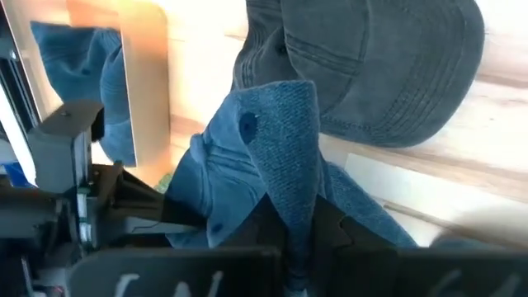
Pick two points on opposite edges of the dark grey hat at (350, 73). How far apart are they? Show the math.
Actual span ≈ 19.0 cm
Opposite edges: (234, 73), (475, 73)
Apparent span = 475 - 234 = 241 px
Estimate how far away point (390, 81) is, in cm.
19.7
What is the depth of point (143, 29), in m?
0.284
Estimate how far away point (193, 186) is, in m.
0.191
